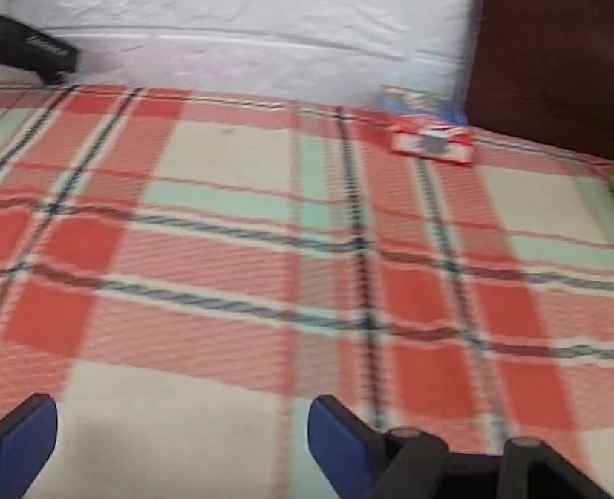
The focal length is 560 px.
From where this photo was taken, how far away is the spot at pixel (134,8)?
[A] 21.2 centimetres
[B] 37.6 centimetres

[B] 37.6 centimetres

checking depth order, the spot at pixel (291,412) or the spot at pixel (568,357) nearer the camera?
[A] the spot at pixel (568,357)
[B] the spot at pixel (291,412)

[B] the spot at pixel (291,412)

Depth comparison between the spot at pixel (111,258) and the spot at pixel (370,242): which is farther?
[A] the spot at pixel (370,242)
[B] the spot at pixel (111,258)

[A] the spot at pixel (370,242)

Taking depth into account, what's the distance between the spot at pixel (370,242) and the spot at pixel (530,178)?
[A] 7.1 centimetres
[B] 15.4 centimetres
[C] 1.5 centimetres
[D] 3.3 centimetres

[B] 15.4 centimetres

In this picture, how far from the camera is the spot at pixel (530,178)?
[A] 34.8 centimetres
[B] 21.2 centimetres
[C] 12.9 centimetres

[A] 34.8 centimetres

How far back from the lens is the spot at pixel (480,242)?
[A] 27.9 centimetres
[B] 14.6 centimetres

[A] 27.9 centimetres

